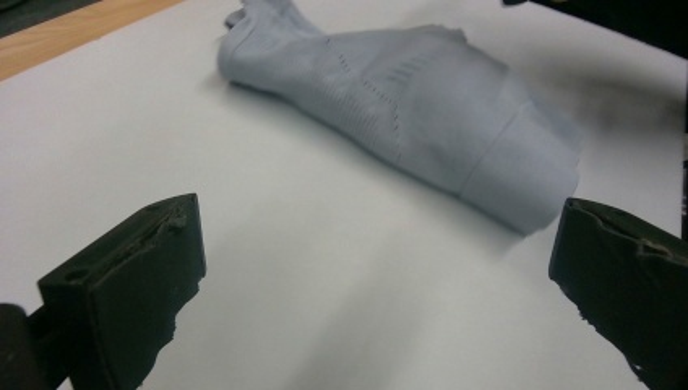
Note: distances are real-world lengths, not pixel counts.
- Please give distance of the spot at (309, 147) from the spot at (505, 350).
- approximately 188 mm
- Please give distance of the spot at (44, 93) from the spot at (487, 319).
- approximately 369 mm
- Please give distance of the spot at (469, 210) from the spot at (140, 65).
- approximately 306 mm
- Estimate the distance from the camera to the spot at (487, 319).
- approximately 207 mm
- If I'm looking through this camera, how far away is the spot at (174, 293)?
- approximately 75 mm
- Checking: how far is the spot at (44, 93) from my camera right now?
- approximately 281 mm
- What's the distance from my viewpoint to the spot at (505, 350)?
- approximately 197 mm
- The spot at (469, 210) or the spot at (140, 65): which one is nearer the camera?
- the spot at (469, 210)
